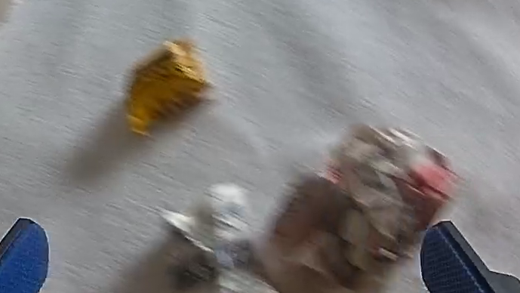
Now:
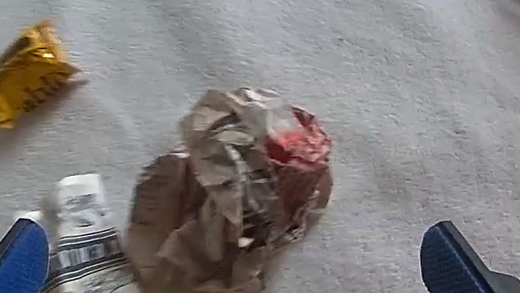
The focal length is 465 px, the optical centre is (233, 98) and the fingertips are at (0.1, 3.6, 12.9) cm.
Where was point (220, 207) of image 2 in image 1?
[377, 224]
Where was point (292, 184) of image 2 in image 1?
[428, 211]
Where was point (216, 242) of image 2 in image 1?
[360, 253]
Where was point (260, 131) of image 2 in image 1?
[405, 164]
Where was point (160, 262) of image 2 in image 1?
[297, 268]
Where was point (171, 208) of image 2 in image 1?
[305, 222]
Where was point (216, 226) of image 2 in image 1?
[362, 240]
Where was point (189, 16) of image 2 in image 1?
[314, 54]
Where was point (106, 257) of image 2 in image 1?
[248, 260]
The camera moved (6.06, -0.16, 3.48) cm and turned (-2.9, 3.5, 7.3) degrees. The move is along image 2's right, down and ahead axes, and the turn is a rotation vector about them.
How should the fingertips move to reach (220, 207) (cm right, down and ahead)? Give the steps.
In image 1: (377, 224)
Lens distortion: large, but it mostly cancels out here
Corrected for the turn = (377, 224) rotated by (2.9, -3.5, -7.3) degrees = (358, 180)
Disparity in x = 358 − 220 = 138 px
Pixels from centre = 358 − 233 = 125 px
Depth = (focal length × move right − pixels from centre × move ahead) / disparity = (465 × 6.06 − 125 × 3.48) / 138 = (2817.9 − 435) / 138 = 2382.9 / 138 = 17.3 cm
Right of the camera = (x − centre x) × depth / focal length = (220 − 233) × 17.3 / 465 = -0.5 cm
Down from the camera = (y − centre y) × depth / focal length = (207 − 98) × 17.3 / 465 = 4.1 cm
Offset = (right, down, depth) − fingertips = (-0.5, 4.1, 17.3) − (0.1, 3.6, 12.9) = (-0.6, 0.5, 4.4) cm
Between the fingers? no
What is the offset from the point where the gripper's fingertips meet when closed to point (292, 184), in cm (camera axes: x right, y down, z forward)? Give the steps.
In image 1: (428, 211)
Lens distortion: too large to triangulate
Estimated depth ≈ 17.3 cm
Right of the camera = (x − centre x) × depth / focal length = (292 − 233) × 17.3 / 465 = 2.2 cm
Down from the camera = (y − centre y) × depth / focal length = (184 − 98) × 17.3 / 465 = 3.2 cm
Offset = (right, down, depth) − fingertips = (2.2, 3.2, 17.3) − (0.1, 3.6, 12.9) = (2.1, -0.4, 4.4) cm
Between the fingers? no
